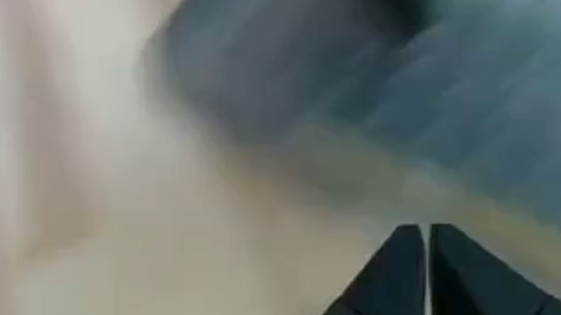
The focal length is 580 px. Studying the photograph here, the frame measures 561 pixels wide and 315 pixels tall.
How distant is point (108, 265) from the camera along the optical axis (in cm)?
26.2

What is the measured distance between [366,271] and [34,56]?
0.898 feet

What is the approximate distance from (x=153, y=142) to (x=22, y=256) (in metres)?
0.072

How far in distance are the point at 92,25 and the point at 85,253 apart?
0.393 feet

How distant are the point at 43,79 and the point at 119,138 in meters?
0.054

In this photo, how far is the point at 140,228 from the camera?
10.47 inches

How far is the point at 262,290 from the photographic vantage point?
0.802ft

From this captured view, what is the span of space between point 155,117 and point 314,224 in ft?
0.310

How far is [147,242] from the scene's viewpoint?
0.263 meters

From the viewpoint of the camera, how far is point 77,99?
0.981ft

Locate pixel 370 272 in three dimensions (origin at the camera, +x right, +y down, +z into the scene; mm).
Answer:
(13, 16, 82)

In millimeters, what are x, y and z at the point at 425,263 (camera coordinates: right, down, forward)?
(22, 16, 86)

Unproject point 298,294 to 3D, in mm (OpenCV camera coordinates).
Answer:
(8, 56, 241)

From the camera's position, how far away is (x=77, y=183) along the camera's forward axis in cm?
28.0

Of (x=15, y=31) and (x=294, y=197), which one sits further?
(x=15, y=31)

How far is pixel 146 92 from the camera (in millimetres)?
295

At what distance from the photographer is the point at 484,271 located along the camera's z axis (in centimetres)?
7.9

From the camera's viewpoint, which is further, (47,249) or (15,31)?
(15,31)

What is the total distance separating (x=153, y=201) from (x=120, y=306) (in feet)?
0.152

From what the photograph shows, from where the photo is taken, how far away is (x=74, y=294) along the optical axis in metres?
0.259
